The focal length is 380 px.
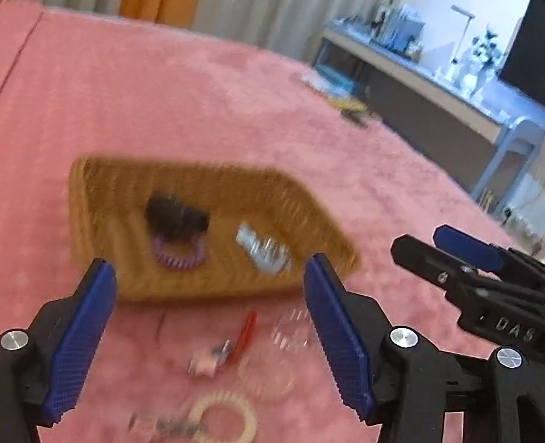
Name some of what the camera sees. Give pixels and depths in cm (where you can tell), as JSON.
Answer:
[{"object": "cream coil band", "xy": [223, 425]}, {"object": "purple coil band", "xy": [179, 256]}, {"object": "red string", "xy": [245, 332]}, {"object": "small pink clip", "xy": [205, 361], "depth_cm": 30.0}, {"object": "clear ring", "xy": [266, 373]}, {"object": "small clear bag", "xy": [264, 248]}]

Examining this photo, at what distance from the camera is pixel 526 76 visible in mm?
1577

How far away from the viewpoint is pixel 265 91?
3.306 feet

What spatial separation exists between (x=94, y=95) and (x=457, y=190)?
92.2 cm

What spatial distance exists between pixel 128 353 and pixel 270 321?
0.144 metres

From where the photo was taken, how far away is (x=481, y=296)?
0.535 feet

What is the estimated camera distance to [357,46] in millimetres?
2000

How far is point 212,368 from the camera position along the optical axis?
29.8 centimetres

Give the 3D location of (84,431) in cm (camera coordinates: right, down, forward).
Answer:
(-12.2, 15.2, 21.4)

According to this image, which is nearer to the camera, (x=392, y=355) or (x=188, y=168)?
(x=392, y=355)

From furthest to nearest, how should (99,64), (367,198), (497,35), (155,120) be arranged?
(497,35), (99,64), (367,198), (155,120)

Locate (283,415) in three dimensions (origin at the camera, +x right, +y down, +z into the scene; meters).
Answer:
(0.014, 0.163, 0.291)

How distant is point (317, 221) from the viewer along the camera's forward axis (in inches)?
18.19

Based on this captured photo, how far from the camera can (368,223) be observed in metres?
0.612

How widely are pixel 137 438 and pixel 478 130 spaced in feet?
5.315

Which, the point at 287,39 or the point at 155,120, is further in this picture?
the point at 287,39

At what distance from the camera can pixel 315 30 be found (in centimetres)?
221.6

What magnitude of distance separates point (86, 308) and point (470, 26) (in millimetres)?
2461
